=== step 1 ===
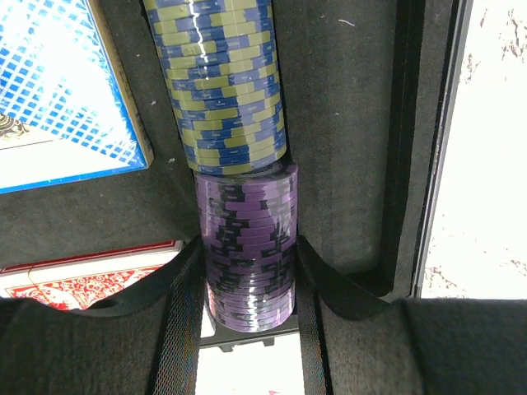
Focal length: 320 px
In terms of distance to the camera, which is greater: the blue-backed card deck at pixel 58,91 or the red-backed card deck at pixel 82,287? the red-backed card deck
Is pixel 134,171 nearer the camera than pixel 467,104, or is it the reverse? pixel 134,171
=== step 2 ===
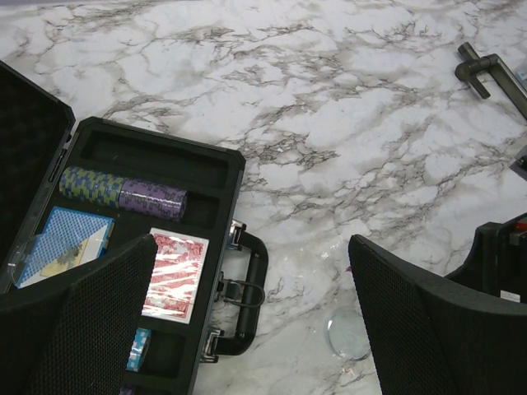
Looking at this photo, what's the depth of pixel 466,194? approx. 50.5 centimetres
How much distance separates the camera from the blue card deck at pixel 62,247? approx. 32.9 centimetres
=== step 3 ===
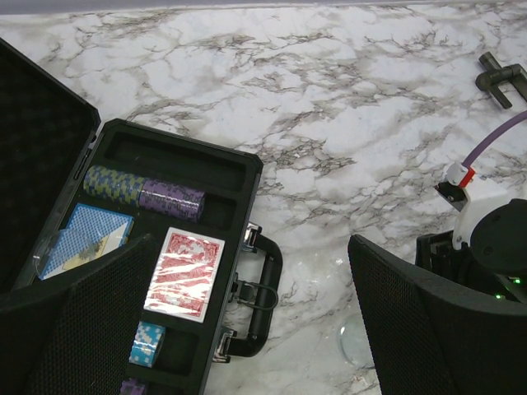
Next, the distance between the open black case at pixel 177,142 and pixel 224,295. approx. 20.1 centimetres
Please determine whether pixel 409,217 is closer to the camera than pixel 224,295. no
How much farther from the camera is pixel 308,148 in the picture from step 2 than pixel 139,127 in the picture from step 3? 7.7 centimetres
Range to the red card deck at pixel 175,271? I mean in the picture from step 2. approx. 34.4 centimetres
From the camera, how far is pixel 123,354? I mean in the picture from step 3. approx. 11.6 centimetres
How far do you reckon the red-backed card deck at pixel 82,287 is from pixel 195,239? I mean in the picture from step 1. approx. 6.4 centimetres
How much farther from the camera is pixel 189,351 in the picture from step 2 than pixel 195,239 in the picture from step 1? 19.1 centimetres
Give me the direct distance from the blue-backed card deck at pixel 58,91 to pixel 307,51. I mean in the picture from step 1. approx. 9.2 centimetres
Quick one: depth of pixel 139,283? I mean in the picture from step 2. approx. 13.1 centimetres
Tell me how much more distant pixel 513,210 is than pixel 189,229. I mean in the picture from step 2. approx. 14.4 centimetres
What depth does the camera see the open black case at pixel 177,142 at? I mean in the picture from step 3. approx. 41.2 centimetres
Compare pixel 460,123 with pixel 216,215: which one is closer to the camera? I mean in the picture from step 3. pixel 216,215
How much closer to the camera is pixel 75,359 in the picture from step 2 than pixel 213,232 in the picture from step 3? 28.5 centimetres
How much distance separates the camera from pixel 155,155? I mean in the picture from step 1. approx. 12.5 centimetres
